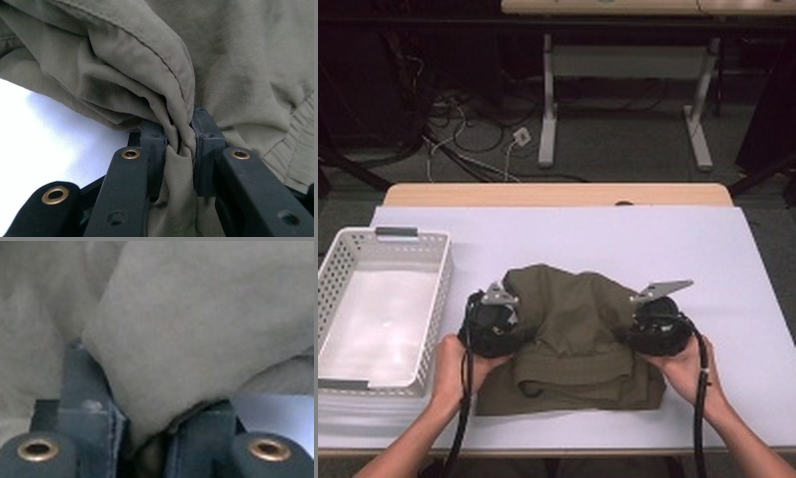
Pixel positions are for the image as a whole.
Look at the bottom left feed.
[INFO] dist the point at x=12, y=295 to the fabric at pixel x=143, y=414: 4.9 cm
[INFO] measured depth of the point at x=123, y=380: 8.2 cm
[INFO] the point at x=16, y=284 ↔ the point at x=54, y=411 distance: 4.1 cm
